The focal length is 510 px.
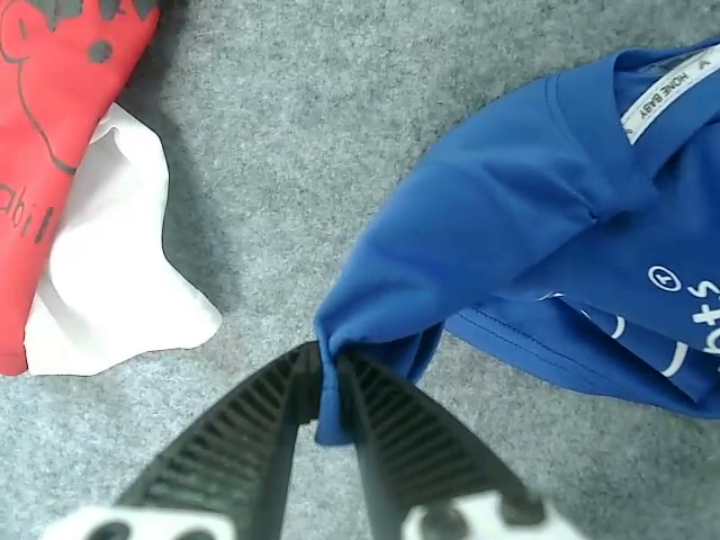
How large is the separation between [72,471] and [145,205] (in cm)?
15.9

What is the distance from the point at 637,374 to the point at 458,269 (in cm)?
11.8

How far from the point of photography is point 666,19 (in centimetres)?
22.3

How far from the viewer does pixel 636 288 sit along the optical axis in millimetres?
179

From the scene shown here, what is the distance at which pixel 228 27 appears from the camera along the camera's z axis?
9.46 inches

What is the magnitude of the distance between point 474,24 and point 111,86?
0.526ft

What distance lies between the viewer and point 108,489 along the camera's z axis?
0.280 m

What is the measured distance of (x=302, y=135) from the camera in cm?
24.4

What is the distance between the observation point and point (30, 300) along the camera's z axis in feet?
0.758

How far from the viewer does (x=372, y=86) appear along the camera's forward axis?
238mm

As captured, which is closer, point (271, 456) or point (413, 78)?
point (271, 456)

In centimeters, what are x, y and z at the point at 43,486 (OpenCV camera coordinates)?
(-17.5, 12.0, 28.2)

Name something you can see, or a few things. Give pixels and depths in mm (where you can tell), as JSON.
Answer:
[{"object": "red shirt", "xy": [51, 101], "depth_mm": 211}, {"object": "blue shirt", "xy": [495, 225]}]

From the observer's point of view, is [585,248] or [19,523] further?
[19,523]

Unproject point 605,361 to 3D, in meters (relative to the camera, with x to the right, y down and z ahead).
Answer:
(0.103, 0.038, 0.211)

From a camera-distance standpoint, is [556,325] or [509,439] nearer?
[556,325]

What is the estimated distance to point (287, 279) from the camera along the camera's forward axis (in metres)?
0.255

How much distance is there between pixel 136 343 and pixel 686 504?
0.939 ft
